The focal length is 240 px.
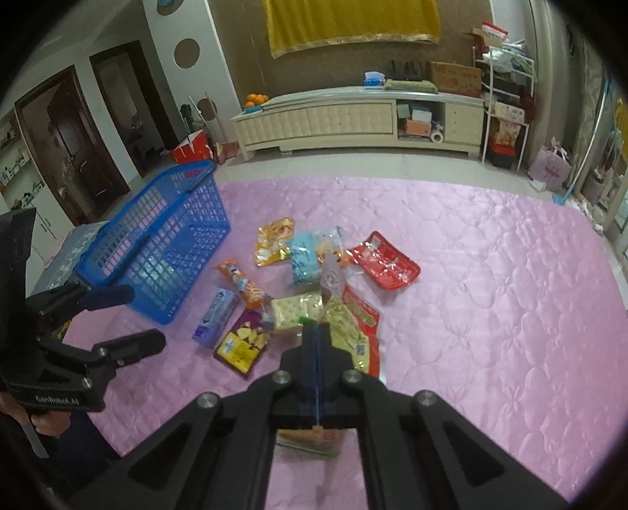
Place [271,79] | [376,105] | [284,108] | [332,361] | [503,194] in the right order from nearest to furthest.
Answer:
[332,361], [503,194], [376,105], [284,108], [271,79]

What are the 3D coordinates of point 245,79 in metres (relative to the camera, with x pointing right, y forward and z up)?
(-0.584, 1.489, 1.565)

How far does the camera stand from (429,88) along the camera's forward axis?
1.020m

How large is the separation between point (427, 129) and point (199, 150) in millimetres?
1609

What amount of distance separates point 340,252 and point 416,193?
0.219 m

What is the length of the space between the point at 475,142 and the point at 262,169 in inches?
58.31

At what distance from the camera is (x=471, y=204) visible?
346mm

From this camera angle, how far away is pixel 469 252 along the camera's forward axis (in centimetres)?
28.6

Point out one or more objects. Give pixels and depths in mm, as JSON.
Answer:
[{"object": "pink cloth", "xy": [490, 294], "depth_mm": 239}, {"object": "red-and-yellow pouch", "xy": [353, 321], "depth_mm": 154}]

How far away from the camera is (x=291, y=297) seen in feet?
0.894

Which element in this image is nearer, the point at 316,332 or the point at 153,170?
the point at 316,332

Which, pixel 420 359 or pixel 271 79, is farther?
pixel 271 79

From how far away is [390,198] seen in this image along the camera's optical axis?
1.274ft

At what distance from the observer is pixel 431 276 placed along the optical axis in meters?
0.277

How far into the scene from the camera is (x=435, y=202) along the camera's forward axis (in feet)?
1.192

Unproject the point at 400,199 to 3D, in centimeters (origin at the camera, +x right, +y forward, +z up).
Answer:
(14.6, 38.3, 11.4)

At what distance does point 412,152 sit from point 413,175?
326mm

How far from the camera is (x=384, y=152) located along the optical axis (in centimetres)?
141.0
